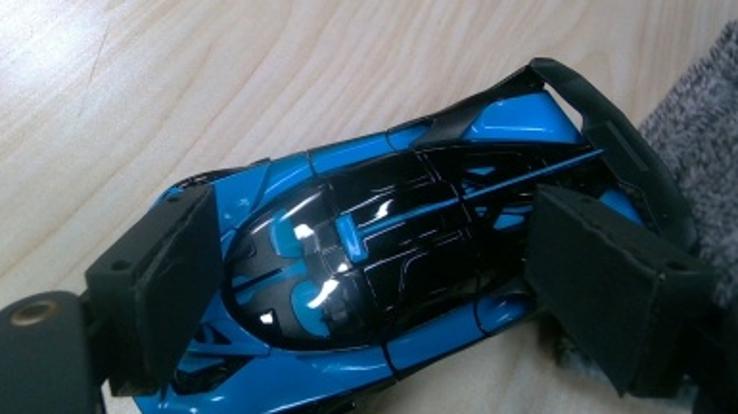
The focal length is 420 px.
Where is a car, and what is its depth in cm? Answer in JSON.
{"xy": [374, 223], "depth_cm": 9.8}
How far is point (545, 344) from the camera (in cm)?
12.2
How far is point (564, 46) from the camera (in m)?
0.176
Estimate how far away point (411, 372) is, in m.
0.096
